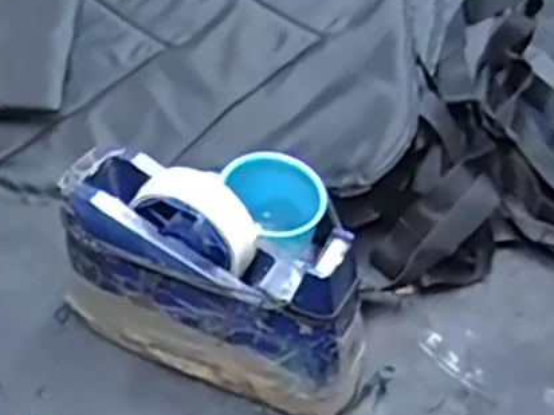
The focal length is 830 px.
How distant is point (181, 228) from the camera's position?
0.520 meters

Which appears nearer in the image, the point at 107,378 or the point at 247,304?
the point at 247,304

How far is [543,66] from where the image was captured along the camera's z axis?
0.828 metres

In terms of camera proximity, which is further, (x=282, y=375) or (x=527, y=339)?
(x=527, y=339)

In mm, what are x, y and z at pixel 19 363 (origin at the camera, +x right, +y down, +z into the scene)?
(-171, 103, 556)

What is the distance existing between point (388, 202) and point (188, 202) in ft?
0.603

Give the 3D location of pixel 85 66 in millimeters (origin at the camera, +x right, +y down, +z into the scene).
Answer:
(-164, -120, 711)

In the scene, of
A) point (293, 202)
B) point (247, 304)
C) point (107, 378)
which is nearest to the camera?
point (247, 304)

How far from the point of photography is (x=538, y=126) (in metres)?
0.757

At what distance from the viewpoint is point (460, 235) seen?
24.22 inches

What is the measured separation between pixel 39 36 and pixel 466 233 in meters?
0.390

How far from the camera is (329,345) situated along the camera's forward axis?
497 millimetres

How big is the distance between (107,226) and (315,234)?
153mm

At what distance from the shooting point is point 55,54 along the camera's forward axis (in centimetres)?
70.2

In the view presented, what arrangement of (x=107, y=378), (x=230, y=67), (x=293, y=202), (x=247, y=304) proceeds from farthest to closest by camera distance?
(x=230, y=67), (x=293, y=202), (x=107, y=378), (x=247, y=304)

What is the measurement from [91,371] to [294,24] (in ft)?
1.124

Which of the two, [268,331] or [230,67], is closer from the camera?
[268,331]

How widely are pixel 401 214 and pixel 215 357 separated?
19.0cm

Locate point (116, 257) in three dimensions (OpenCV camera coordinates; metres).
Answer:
(-0.101, 0.031, 0.523)

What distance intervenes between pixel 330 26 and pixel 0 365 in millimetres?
377

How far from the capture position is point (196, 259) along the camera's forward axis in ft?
1.680

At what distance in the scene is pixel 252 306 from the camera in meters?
0.501

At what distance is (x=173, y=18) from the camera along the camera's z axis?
745 mm
